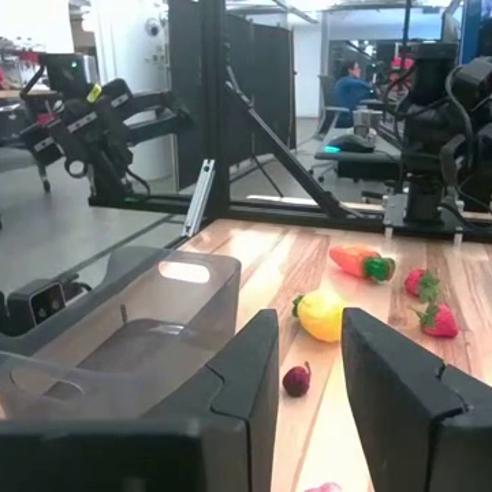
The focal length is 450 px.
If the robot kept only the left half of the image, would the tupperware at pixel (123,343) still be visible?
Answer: yes
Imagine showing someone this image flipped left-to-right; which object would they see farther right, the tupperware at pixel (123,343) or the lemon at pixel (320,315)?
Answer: the tupperware
